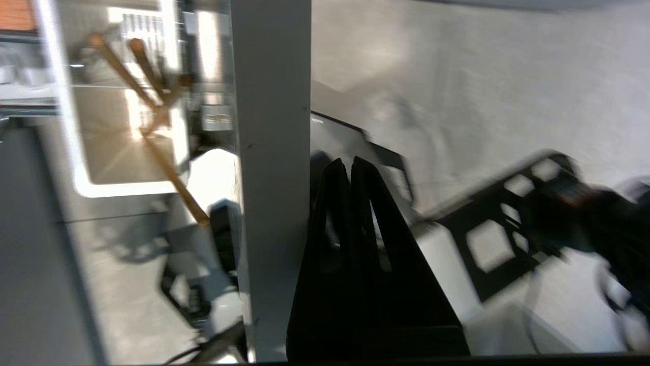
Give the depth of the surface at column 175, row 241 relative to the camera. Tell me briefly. 59.9 cm or so.
